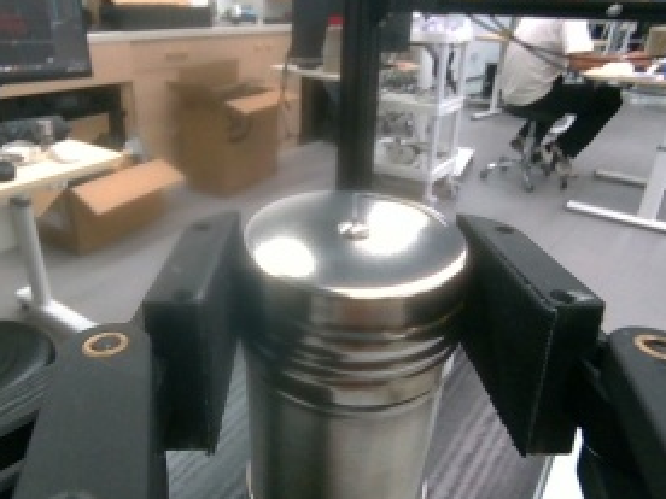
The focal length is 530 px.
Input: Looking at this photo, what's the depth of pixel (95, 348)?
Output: It's roughly 2.6 in from the lens.
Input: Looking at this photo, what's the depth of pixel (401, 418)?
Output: It's roughly 3.2 in from the lens.
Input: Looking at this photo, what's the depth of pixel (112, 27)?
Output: It's roughly 97.5 in from the lens.
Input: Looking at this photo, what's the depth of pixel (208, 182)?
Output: It's roughly 106.8 in from the lens.
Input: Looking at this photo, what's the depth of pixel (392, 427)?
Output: It's roughly 3.2 in from the lens.
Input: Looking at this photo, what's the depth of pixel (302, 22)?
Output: It's roughly 80.1 in from the lens.
